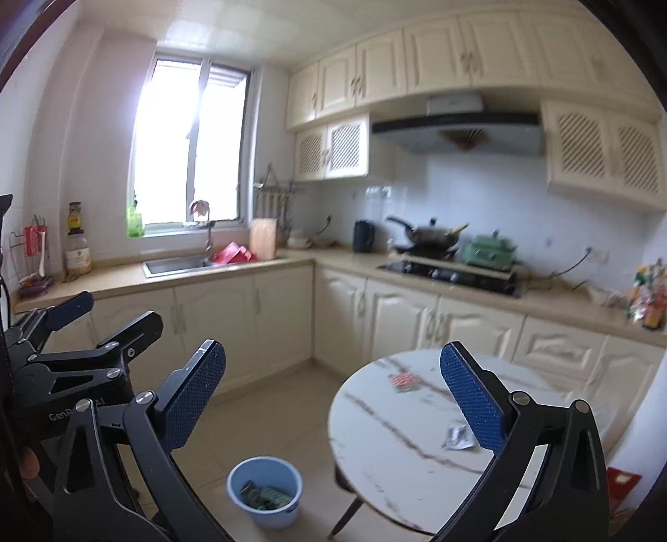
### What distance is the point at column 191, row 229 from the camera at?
1.557 m.

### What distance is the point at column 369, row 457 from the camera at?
0.332 m.

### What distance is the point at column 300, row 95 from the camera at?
1.739 m.

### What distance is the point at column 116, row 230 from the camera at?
1.168 m.

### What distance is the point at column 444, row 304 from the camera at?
1.045 m.

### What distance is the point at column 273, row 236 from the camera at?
1.528 m.

